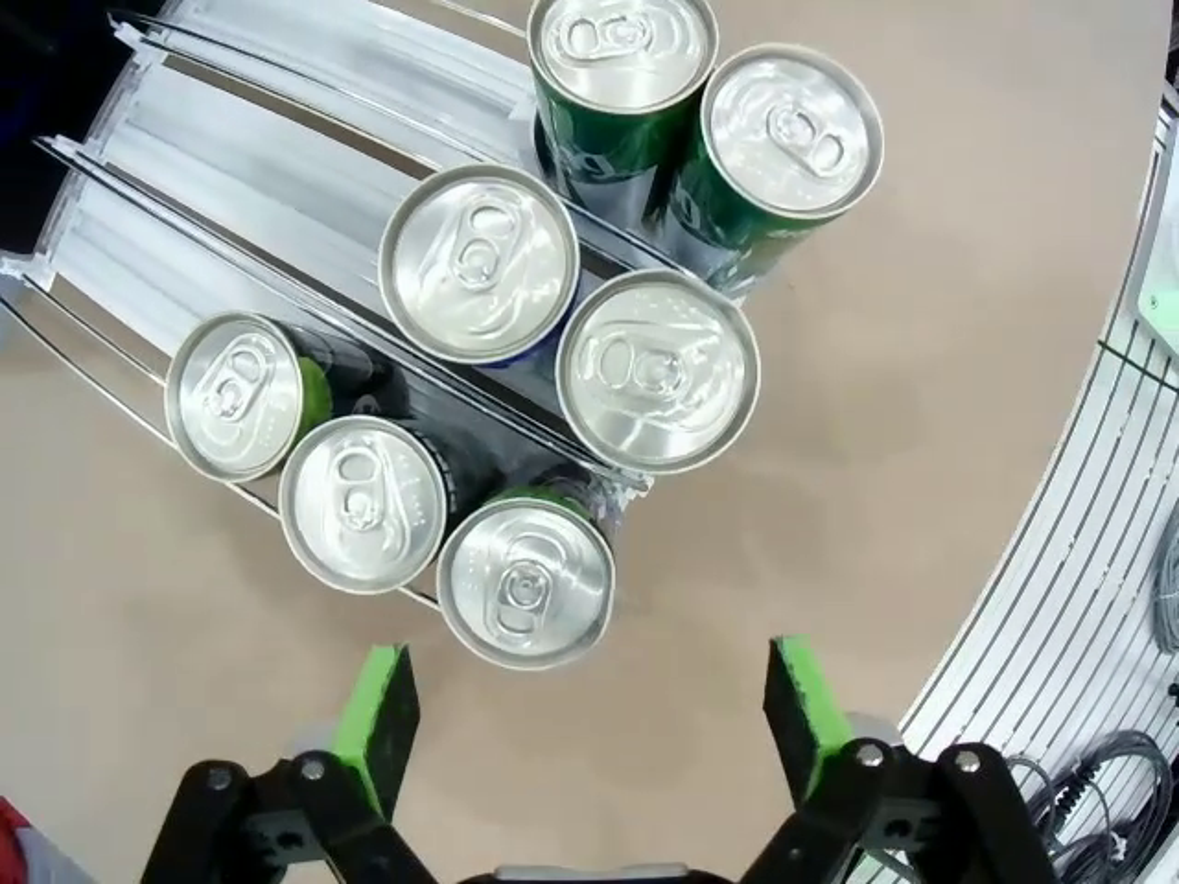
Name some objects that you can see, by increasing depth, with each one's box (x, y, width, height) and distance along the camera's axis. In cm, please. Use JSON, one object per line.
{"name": "green soda can", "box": [527, 0, 191, 230], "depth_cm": 15.7}
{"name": "green soda can", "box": [656, 44, 228, 253], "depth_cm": 15.8}
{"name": "silver beverage can", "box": [378, 164, 202, 201], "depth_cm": 16.2}
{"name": "silver beverage can", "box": [556, 269, 205, 204], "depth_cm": 16.4}
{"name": "green soda can", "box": [166, 313, 232, 170], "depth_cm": 18.3}
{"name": "silver beverage can", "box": [278, 416, 188, 179], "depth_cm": 18.5}
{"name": "silver beverage can", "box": [437, 490, 178, 180], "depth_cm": 18.7}
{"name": "metal can rack", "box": [0, 0, 672, 510], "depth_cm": 28.7}
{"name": "white wire rack", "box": [901, 101, 278, 719], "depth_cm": 46.3}

